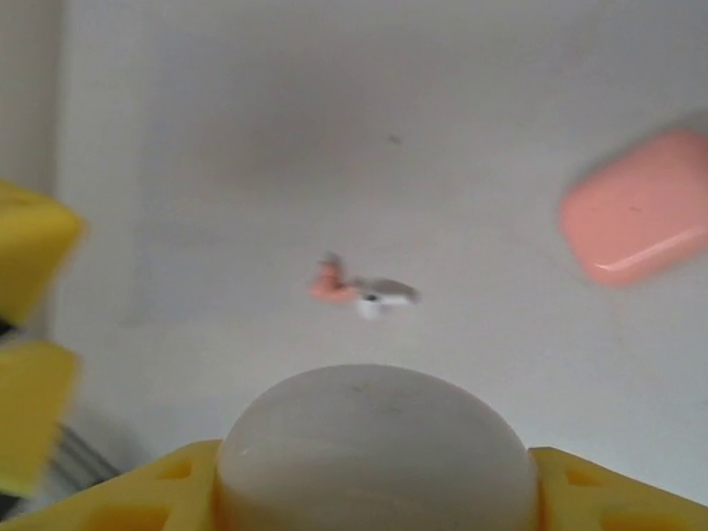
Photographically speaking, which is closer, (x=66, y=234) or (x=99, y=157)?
(x=66, y=234)

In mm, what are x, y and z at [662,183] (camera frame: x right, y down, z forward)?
(108, -29, 189)

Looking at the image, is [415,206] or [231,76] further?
[231,76]

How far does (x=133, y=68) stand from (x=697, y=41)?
17.24 inches

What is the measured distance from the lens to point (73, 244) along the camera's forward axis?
0.191m

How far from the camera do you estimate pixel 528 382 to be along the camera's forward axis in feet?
0.799

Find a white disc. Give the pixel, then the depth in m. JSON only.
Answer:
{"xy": [379, 471], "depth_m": 0.070}

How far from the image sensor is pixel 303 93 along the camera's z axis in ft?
1.125

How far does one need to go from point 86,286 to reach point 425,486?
1.831ft

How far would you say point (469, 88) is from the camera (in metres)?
0.265

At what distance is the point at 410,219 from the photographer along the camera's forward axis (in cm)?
28.8

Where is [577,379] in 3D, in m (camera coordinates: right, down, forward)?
(0.095, 0.048, 0.229)

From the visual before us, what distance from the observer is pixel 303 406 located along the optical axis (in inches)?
3.00

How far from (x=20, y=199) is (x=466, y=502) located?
0.173 meters

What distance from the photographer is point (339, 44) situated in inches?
12.70

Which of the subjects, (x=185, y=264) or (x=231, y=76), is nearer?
(x=231, y=76)

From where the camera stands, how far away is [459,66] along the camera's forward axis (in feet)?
0.880

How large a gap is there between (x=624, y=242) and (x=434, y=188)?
4.08 inches
